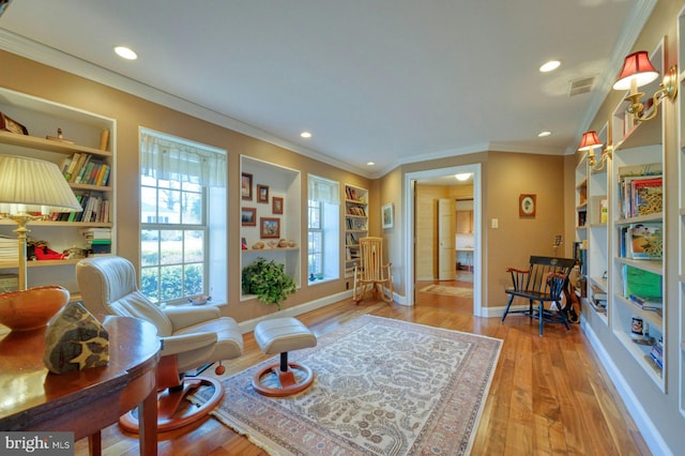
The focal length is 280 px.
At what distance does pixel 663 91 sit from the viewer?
1.35 metres

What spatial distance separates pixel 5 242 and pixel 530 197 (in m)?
5.24

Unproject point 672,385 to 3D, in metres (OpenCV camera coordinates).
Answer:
(1.57, 0.75, 1.35)

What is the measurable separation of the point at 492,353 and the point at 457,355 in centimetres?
36

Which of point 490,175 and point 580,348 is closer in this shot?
point 580,348

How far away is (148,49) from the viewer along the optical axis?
1949 millimetres

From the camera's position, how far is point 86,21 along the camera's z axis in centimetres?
170

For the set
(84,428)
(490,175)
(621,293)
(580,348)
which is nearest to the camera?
(84,428)

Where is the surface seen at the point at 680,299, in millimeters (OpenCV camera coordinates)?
(1513, 319, 1272)

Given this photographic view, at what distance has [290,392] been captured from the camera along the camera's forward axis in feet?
6.52

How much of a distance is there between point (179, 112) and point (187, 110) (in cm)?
8

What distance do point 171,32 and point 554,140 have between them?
4.32 meters

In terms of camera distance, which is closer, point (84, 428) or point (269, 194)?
point (84, 428)

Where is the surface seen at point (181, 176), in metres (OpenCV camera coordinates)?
(-1.58, -0.51, 2.78)

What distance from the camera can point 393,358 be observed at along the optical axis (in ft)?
8.48

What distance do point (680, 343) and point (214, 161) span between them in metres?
3.61

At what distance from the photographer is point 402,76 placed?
225cm

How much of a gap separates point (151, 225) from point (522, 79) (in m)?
3.52

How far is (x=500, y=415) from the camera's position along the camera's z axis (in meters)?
1.79

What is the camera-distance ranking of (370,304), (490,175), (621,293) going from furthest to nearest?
(370,304) → (490,175) → (621,293)

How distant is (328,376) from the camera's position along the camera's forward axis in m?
2.25

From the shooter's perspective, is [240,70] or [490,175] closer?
[240,70]

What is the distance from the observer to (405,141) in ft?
12.6
